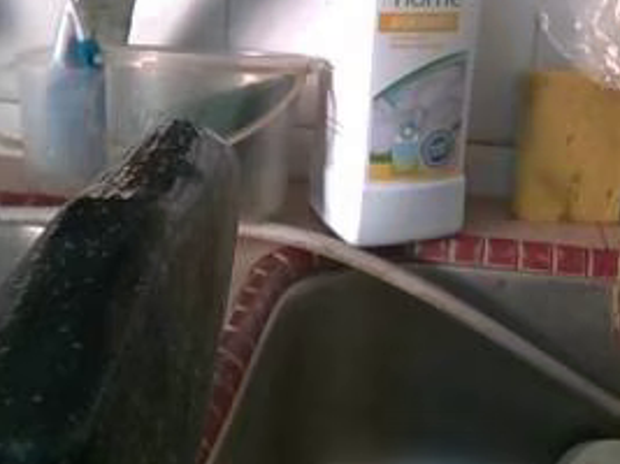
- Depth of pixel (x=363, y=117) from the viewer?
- Around 49.0 cm.
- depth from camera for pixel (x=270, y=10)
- Around 57.7 cm.
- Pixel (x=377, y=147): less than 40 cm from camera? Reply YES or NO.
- NO.
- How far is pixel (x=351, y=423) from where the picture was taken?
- Around 54.6 cm.
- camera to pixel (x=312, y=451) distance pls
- Around 53.2 cm.
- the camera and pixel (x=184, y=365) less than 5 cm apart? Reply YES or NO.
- NO.
